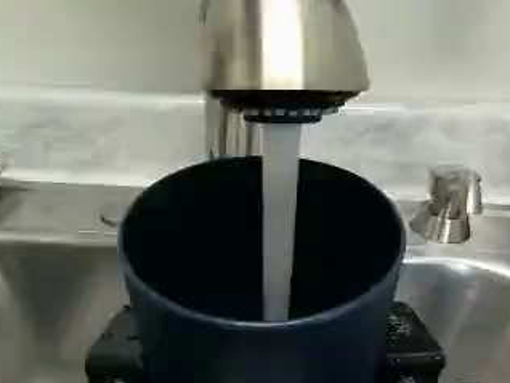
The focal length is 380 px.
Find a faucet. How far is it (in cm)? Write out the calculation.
Position in the image: (454, 185)
Endpoints: (437, 240), (464, 167)
Span in the image = √((464 − 437)² + (240 − 167)²) = 78 px
True span ≈ 6.7 cm
Distance = focal length × true span / span in the image = 380 × 6.7 / 78 = 32.6 cm
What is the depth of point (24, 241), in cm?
34.4
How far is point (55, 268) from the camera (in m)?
0.352
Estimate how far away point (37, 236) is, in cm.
34.5
